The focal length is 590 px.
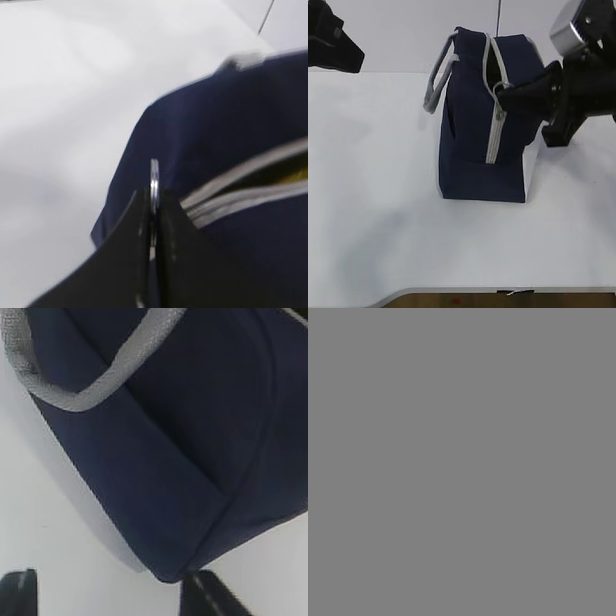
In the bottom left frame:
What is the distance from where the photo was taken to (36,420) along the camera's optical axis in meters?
0.409

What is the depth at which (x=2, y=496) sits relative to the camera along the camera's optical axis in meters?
0.382

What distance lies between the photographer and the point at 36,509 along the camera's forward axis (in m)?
0.382

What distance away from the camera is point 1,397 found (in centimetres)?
41.2

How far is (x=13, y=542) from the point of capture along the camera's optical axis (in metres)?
0.371

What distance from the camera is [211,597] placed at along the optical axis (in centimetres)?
10.4

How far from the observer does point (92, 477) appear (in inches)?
13.78

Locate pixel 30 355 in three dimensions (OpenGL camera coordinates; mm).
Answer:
(-66, 57, -309)

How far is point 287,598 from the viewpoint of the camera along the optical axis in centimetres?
38.9

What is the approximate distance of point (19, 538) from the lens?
1.223 feet

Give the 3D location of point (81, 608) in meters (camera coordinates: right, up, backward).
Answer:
(-0.045, -0.090, -0.362)

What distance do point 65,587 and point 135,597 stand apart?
45 mm

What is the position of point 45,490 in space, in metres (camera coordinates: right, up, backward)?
(-0.073, -0.019, -0.389)
